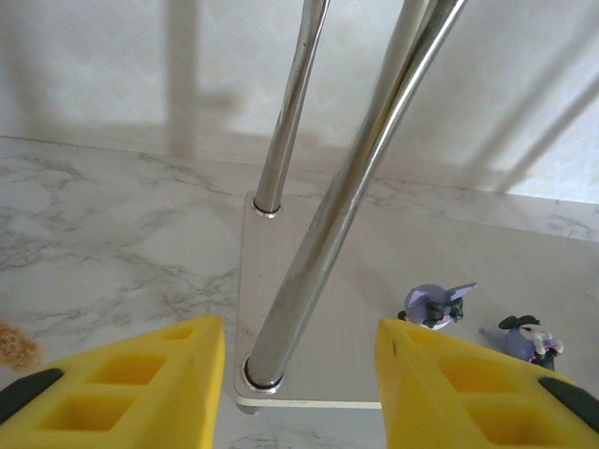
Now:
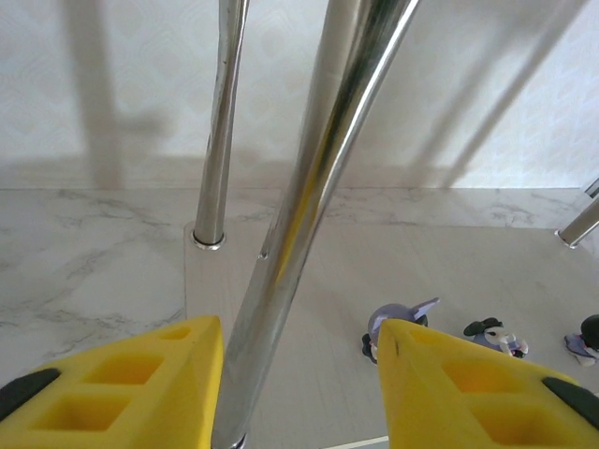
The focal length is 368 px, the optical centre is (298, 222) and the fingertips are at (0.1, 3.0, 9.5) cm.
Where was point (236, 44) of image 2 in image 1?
[316, 29]
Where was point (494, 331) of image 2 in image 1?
[530, 327]
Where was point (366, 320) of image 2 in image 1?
[403, 297]
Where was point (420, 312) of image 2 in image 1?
[457, 294]
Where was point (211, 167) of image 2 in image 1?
[277, 142]
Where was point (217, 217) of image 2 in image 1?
[276, 189]
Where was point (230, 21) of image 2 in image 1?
[314, 7]
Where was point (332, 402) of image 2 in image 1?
[362, 364]
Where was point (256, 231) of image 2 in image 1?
[308, 208]
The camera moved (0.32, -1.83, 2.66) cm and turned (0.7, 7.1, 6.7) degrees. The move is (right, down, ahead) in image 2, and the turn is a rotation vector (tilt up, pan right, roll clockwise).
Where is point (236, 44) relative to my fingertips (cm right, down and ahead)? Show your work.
In image 1: (316, 29)
Lens distortion: small
Without the rotation = (316, 29) rotated by (-0.7, -7.1, -6.7) degrees = (248, 36)
Shift in x = 248 - 236 = 12 px
Pixels from centre = 248 - 298 = -50 px
Depth = (focal length * move right - pixels from centre * move ahead) / shift = (368 * 0.32 - (-50) * 2.66) / 12 = (117.76 - (-133)) / 12 = 250.76 / 12 = 20.9 cm
Right of the camera = (x - centre x) * depth / focal length = (236 - 298) * 20.9 / 368 = -3.5 cm
Down from the camera = (y - centre y) * depth / focal length = (44 - 222) * 20.9 / 368 = -10.1 cm
From the fingertips = (right, down, depth) - fingertips = (-3.5, -10.1, 20.9) - (0.1, 3.0, 9.5) = (-3.6, -13.1, 11.4) cm
Between the fingers? no
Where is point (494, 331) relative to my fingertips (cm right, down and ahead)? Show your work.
In image 1: (530, 327)
Lens distortion: small
Without the rotation = (530, 327) rotated by (-0.7, -7.1, -6.7) degrees = (481, 301)
Shift in y = 301 - 331 = -30 px
Pixels from centre = 301 - 222 = 79 px
Depth = (focal length * move down - pixels from centre * move ahead) / shift = (368 * (-1.83) - 79 * 2.66) / (-30) = (-673.44 - 210.14) / (-30) = -883.58 / (-30) = 29.5 cm
Right of the camera ~ 16.0 cm
Down from the camera ~ 8.8 cm
From the fingertips = (right, down, depth) - fingertips = (16.0, 8.8, 29.5) - (0.1, 3.0, 9.5) = (15.9, 5.8, 20.0) cm
Between the fingers? no
